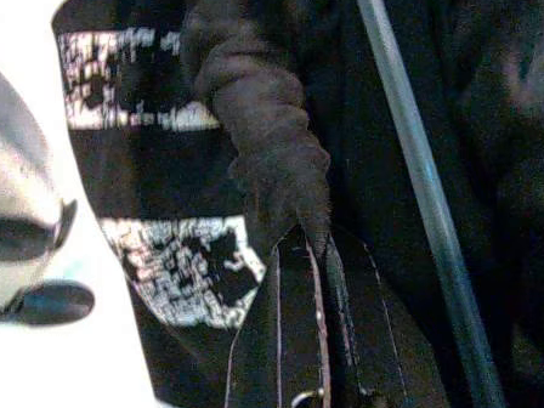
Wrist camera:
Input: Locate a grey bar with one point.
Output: (411, 165)
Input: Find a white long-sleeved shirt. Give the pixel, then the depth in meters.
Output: I can't spot any white long-sleeved shirt.
